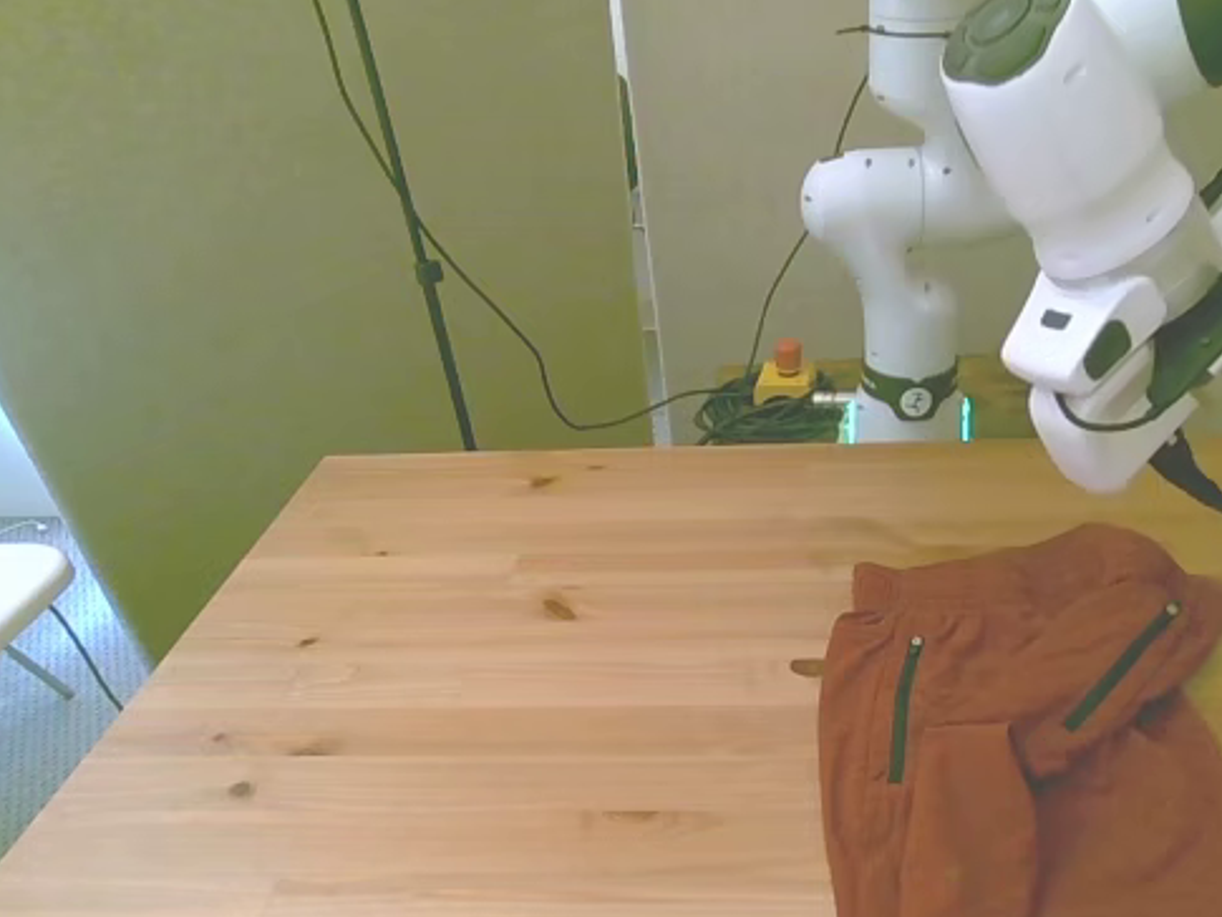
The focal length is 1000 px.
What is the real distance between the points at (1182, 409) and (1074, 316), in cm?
10.2
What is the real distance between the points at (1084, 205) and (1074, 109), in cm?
4.8
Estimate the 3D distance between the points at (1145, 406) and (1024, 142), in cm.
17.4
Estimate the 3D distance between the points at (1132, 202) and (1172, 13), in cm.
10.0
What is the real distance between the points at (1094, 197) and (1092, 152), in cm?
2.3
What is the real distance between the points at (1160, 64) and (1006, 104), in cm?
11.3
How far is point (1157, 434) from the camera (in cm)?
57.3
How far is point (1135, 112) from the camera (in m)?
0.466
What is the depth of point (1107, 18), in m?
0.456
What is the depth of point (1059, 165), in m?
0.472
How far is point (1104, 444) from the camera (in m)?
0.560
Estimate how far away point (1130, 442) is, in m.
0.567
